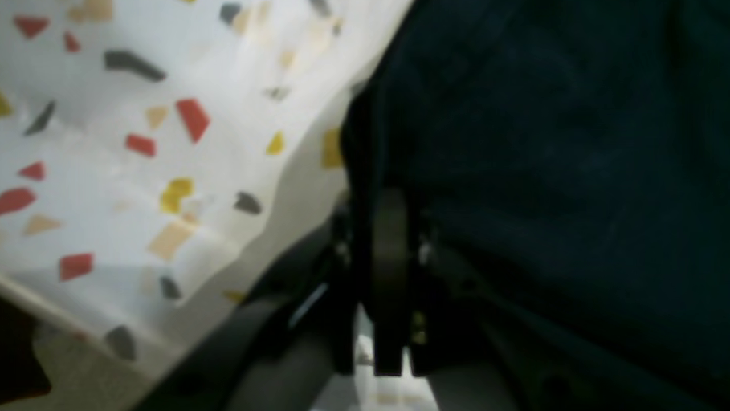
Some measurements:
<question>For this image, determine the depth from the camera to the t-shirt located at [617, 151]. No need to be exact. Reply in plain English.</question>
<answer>The t-shirt located at [617, 151] sits about 15 cm away.</answer>
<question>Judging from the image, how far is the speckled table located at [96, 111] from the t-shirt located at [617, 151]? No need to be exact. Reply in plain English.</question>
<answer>17 cm</answer>
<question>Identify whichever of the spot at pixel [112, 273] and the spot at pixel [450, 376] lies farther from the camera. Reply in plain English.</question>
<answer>The spot at pixel [112, 273], it's more distant.</answer>
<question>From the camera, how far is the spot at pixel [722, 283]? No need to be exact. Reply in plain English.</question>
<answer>Looks like 14 cm.</answer>
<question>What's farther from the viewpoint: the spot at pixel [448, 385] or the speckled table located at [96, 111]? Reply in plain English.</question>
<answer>The speckled table located at [96, 111] is further away.</answer>
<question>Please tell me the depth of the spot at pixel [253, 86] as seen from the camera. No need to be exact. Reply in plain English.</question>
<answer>I'd say 15 cm.</answer>
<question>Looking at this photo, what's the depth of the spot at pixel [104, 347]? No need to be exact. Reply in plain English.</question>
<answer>12 cm.</answer>
